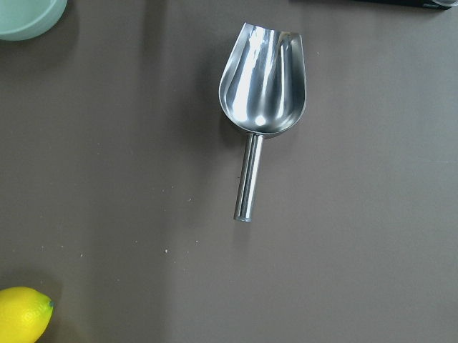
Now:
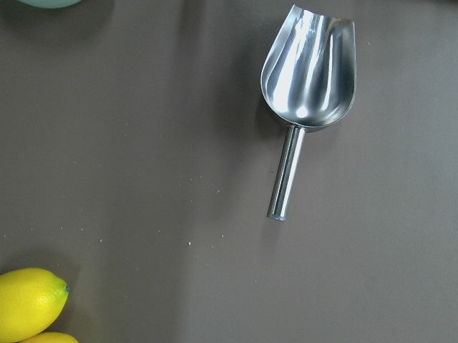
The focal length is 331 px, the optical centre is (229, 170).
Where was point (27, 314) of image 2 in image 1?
[13, 331]
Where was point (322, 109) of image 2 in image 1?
[278, 116]
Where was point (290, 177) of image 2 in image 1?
[252, 181]
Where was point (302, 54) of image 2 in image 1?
[257, 64]
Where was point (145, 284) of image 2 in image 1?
[127, 292]
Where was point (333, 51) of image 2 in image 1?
[284, 61]
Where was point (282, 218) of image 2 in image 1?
[247, 219]
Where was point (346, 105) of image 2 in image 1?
[299, 111]
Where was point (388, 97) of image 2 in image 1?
[340, 100]
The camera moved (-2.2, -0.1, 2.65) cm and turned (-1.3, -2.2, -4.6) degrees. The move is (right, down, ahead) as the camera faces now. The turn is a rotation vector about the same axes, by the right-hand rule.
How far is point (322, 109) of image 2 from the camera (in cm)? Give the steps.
Match in image 1: (278, 116)
Lens distortion: small
Without the rotation = (278, 116) rotated by (1.3, 2.2, 4.6) degrees = (296, 113)
Shift in x = 296 - 322 = -26 px
Pixels from centre = 296 - 229 = 67 px
Depth = (focal length * move right - pixels from centre * move ahead) / shift = (331 * (-2.2) - 67 * 2.65) / (-26) = (-728.2 - 177.55) / (-26) = -905.75 / (-26) = 34.8 cm
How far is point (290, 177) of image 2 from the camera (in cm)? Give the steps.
Match in image 1: (252, 181)
Lens distortion: small
Without the rotation = (252, 181) rotated by (1.3, 2.2, 4.6) degrees = (264, 176)
Shift in x = 264 - 290 = -26 px
Pixels from centre = 264 - 229 = 35 px
Depth = (focal length * move right - pixels from centre * move ahead) / shift = (331 * (-2.2) - 35 * 2.65) / (-26) = (-728.2 - 92.75) / (-26) = -820.95 / (-26) = 31.6 cm
